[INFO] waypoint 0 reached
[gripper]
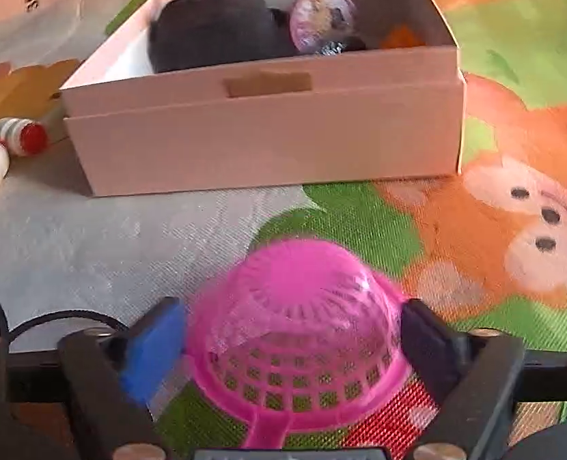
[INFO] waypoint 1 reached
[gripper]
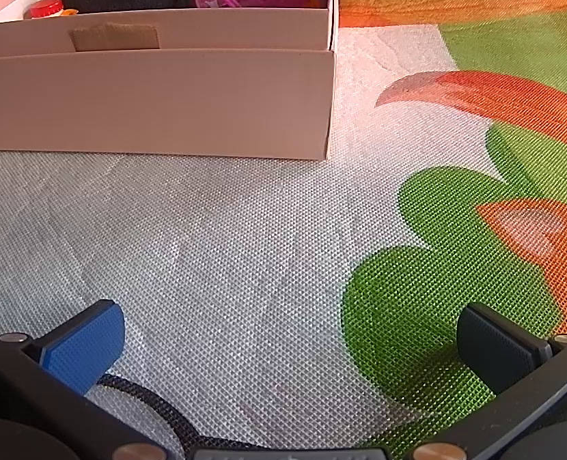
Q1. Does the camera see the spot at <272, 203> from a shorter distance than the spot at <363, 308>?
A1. No.

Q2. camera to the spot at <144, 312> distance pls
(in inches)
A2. 6.2 inches.

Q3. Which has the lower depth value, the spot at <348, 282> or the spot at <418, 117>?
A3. The spot at <348, 282>.

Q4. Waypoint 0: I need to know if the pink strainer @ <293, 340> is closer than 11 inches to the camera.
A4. Yes.

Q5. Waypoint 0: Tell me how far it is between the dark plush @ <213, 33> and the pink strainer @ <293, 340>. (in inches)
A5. 9.8 inches.

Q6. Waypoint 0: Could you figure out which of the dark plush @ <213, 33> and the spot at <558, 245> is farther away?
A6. The dark plush @ <213, 33>.

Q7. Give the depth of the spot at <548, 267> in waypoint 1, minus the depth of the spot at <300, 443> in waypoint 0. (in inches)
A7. 1.2 inches.

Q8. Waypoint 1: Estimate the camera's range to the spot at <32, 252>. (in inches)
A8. 6.9 inches.

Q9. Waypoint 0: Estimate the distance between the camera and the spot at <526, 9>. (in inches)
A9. 14.0 inches.

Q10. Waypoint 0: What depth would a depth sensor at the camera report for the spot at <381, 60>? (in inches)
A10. 8.1 inches.

